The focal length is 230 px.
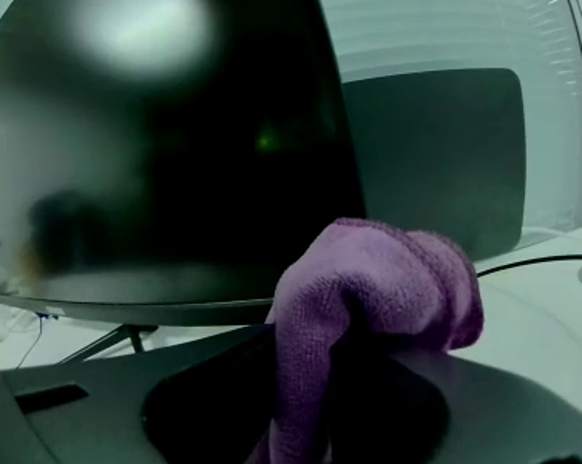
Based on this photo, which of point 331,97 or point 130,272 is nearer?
point 331,97

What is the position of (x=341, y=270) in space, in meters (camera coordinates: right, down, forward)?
(0.018, 0.014, 0.083)

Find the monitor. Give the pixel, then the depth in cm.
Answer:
(152, 114), 11.7 cm

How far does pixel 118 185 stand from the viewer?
0.445ft

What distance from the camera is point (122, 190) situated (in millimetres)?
136

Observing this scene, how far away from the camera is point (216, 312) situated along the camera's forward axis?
153 mm

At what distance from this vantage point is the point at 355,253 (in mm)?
86

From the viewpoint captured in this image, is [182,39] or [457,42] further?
[457,42]

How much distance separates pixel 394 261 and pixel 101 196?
18.6cm

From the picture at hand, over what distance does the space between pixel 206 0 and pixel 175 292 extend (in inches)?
7.25

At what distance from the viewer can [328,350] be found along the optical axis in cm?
8.5

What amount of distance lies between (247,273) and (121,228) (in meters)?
0.097

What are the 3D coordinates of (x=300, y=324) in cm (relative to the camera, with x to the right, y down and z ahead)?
(0.3, 3.5, 8.6)

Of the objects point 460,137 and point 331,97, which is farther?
point 460,137

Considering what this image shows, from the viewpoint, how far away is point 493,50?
188mm

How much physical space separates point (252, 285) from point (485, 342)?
24.8 centimetres

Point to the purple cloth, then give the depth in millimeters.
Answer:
(363,268), 81 millimeters

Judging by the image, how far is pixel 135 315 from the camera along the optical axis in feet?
0.561

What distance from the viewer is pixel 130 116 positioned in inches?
4.69
